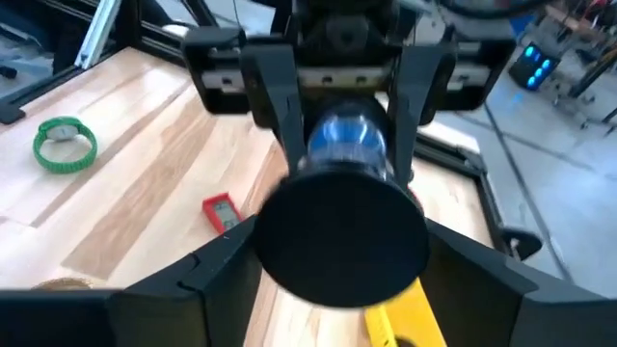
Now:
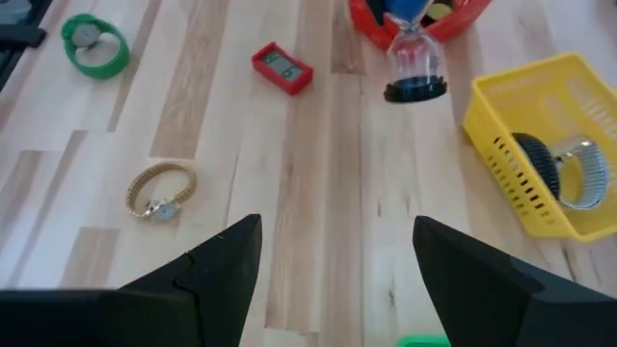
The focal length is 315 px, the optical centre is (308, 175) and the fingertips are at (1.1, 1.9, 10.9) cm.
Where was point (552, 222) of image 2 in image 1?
out of view
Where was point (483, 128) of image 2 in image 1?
[379, 330]
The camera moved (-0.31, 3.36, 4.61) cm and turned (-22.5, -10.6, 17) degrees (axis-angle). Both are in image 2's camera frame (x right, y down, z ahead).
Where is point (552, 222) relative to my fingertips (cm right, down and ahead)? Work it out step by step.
In image 1: out of view, so can't triangulate
Depth ~ 23.6 cm
Right of the camera ~ 18.6 cm
Down from the camera ~ 3.5 cm
From the fingertips = (right, down, depth) - fingertips = (18.6, 3.5, 23.6) - (1.1, 1.9, 10.9) = (17.5, 1.6, 12.7) cm
Is that point where the fingertips would close? no
